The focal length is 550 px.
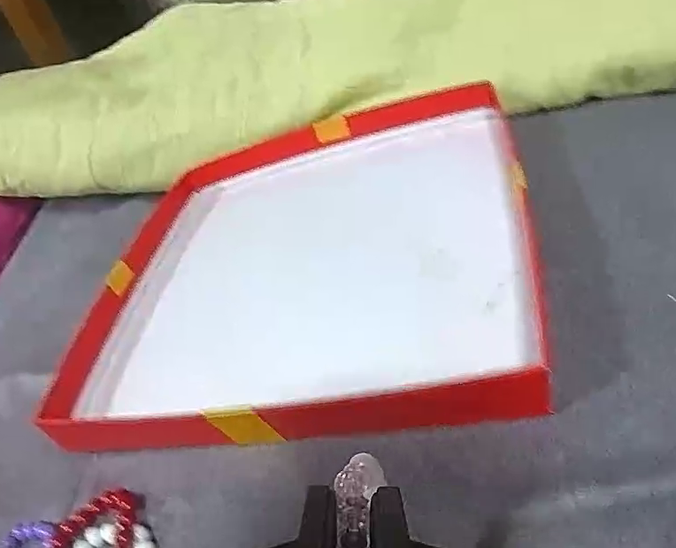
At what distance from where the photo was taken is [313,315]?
27.9 centimetres

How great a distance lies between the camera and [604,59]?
1.131ft

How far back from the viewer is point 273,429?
21.9 cm

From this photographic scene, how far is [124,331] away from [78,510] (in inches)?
5.17

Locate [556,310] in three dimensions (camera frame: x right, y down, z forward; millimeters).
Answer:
(98, 14, 229)

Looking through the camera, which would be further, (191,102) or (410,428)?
(191,102)

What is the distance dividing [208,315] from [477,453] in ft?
0.604

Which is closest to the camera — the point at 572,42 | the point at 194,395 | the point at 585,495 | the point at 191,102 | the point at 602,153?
the point at 585,495

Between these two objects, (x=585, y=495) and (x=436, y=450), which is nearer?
(x=585, y=495)

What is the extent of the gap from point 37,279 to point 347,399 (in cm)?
42.3

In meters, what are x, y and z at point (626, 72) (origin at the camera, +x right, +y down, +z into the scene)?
(0.210, -0.158, 0.344)

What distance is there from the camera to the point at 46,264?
1.661ft

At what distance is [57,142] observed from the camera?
476mm

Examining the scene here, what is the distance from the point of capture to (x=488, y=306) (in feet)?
0.795

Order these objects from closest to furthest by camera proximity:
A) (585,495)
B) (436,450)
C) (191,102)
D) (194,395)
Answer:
1. (585,495)
2. (436,450)
3. (194,395)
4. (191,102)

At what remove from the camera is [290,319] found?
0.284 metres

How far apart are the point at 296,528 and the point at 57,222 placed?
509 mm

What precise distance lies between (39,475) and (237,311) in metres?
0.158

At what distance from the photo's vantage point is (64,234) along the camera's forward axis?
545 mm

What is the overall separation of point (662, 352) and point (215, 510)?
7.87 inches

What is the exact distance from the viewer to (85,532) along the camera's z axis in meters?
0.223

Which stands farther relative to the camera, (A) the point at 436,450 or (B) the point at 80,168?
(B) the point at 80,168

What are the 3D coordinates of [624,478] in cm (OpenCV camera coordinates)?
(9.9, 6.7, 15.9)
